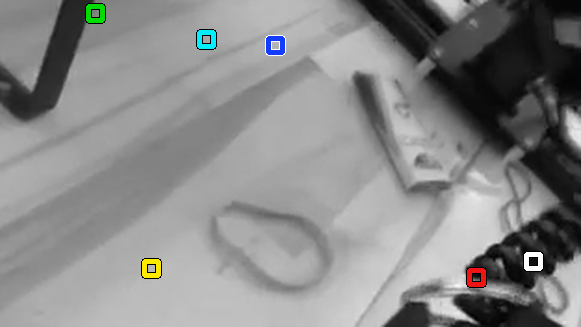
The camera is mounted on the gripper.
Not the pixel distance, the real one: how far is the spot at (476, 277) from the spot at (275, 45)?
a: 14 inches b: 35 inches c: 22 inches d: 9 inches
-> a
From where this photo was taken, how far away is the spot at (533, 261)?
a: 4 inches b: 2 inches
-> a
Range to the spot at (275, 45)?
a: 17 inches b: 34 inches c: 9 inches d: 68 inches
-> a
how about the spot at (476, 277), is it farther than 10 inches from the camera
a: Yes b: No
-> b
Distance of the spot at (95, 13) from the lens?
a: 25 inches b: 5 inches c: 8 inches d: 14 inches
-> d
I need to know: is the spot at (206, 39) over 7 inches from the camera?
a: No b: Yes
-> b
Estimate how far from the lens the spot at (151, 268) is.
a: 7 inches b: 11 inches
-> b
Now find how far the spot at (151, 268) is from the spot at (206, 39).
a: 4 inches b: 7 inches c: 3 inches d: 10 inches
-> b
